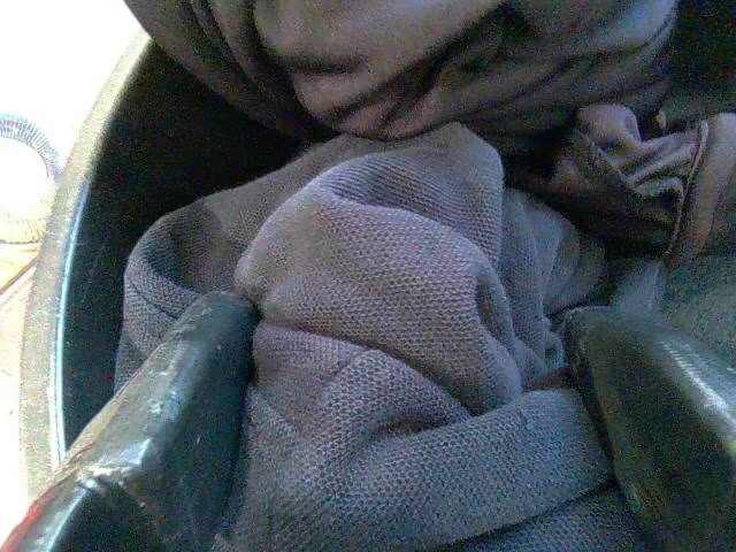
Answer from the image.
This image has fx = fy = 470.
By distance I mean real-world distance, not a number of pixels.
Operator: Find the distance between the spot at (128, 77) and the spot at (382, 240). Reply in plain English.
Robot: I'd say 10.5 centimetres.
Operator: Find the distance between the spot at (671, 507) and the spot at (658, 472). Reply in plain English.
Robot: I'd say 0.5 centimetres.
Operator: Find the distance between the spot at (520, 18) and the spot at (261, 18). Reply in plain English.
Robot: I'd say 5.5 centimetres.
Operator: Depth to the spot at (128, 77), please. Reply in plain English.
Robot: The depth is 13.5 centimetres.
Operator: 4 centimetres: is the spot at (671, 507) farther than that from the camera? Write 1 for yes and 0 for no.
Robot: 1
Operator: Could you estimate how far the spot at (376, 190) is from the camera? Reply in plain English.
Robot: About 9.3 centimetres from the camera.
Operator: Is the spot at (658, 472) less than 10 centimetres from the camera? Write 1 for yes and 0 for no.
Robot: 1
